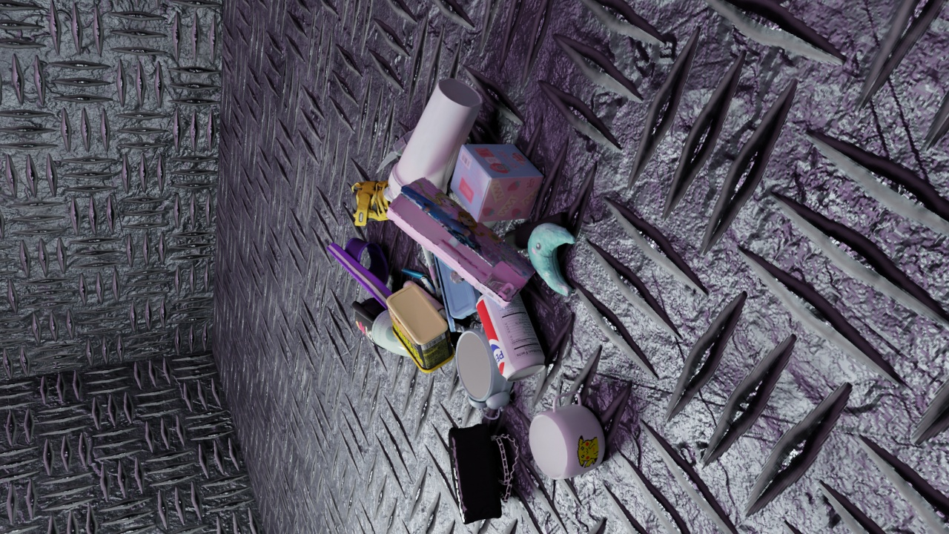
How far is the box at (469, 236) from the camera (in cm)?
99.6
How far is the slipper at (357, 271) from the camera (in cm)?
146.8
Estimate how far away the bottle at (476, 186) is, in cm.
111.1
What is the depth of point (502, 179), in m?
0.960
